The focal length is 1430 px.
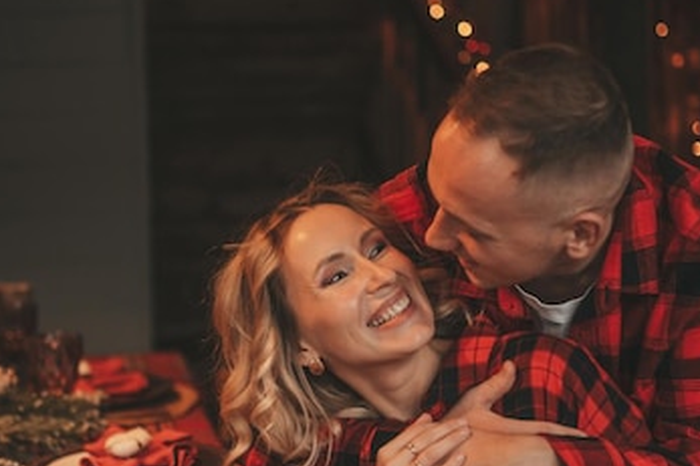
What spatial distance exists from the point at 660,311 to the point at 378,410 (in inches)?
15.3

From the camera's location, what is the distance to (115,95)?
4.95m

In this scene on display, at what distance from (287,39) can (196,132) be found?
28.9 inches

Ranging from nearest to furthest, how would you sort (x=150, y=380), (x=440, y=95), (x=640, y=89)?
(x=150, y=380)
(x=640, y=89)
(x=440, y=95)

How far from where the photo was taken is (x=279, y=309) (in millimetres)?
1842

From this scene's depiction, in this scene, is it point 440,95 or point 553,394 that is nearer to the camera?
point 553,394

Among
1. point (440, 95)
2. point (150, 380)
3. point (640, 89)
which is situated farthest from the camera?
point (440, 95)

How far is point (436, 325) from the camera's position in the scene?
187 cm

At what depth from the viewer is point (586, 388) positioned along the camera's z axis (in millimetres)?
1669

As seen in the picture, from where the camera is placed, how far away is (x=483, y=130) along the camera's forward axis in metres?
1.55

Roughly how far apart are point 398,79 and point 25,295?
174 inches

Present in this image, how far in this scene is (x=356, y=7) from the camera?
749 centimetres

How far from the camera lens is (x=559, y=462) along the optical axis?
1537 millimetres

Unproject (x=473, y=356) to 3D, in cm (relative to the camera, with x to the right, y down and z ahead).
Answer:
(15, 15, 177)

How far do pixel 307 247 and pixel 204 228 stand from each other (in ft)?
20.7

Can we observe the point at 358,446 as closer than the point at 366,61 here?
Yes

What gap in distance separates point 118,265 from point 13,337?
2.25 m

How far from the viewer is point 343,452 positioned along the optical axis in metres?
1.74

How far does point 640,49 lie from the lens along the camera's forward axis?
3.70 m

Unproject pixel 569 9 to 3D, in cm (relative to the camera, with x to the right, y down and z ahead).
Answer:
(99, -101, 655)

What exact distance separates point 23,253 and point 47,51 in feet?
2.29

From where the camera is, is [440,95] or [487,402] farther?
[440,95]

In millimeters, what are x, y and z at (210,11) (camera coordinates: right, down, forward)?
(-714, -1136, 7384)
